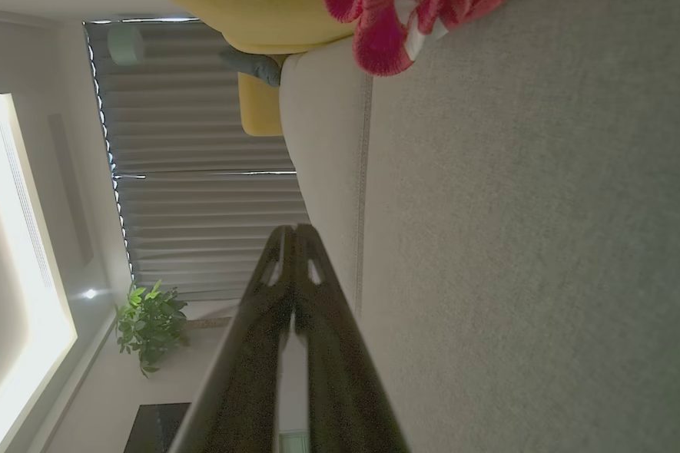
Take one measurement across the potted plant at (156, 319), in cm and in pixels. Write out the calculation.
Actual size ≈ 71.5 cm
Opposite edges: (121, 351), (179, 300)
Size in the image = √((179 - 121)² + (351 - 300)²) = 77 px
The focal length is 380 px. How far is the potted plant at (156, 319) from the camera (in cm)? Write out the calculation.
Distance = focal length × actual size / size in the image = 380 × 71.5 / 77 = 352.9 cm
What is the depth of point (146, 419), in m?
2.91
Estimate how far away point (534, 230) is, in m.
0.16
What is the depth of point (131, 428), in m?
2.87
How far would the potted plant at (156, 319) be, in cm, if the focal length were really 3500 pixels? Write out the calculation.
Distance = focal length × actual size / size in the image = 3500 × 71.5 / 77 = 3250.0 cm
